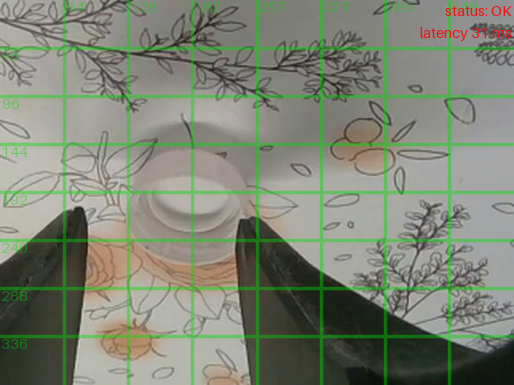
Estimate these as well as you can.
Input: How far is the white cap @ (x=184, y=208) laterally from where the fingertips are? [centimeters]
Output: 0.6 cm right
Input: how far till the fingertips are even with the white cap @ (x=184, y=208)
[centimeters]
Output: 1.4 cm
